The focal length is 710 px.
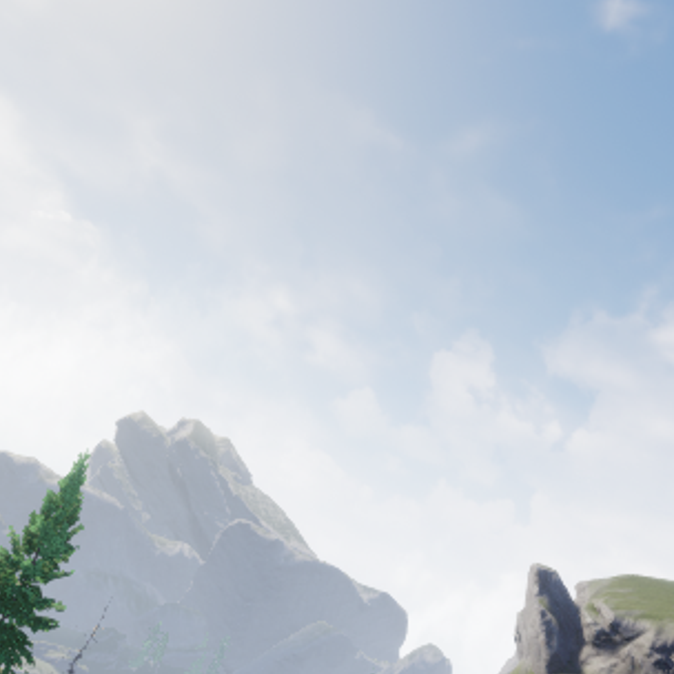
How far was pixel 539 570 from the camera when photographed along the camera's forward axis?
75.1m

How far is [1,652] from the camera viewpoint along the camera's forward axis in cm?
3110

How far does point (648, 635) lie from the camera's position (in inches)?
2427

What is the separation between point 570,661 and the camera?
6667 cm

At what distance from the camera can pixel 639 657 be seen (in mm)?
60524

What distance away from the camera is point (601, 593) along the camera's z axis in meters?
73.1

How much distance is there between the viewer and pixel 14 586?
31.4 m
